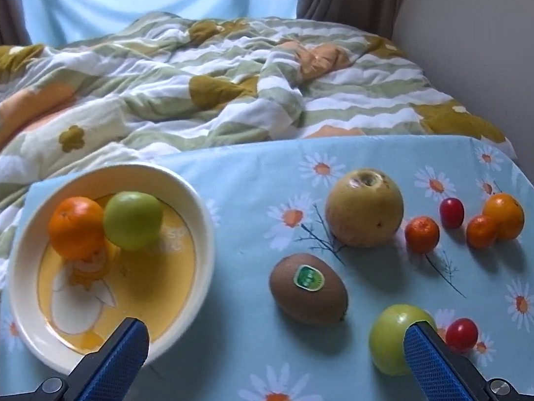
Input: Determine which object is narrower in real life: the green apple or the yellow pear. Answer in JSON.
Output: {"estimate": "green apple"}
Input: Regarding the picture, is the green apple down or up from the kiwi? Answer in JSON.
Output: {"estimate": "up"}
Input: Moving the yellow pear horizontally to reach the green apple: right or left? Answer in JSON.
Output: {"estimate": "left"}
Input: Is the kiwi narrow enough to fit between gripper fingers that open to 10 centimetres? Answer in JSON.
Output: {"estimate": true}
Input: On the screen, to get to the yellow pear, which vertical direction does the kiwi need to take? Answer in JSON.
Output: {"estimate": "up"}
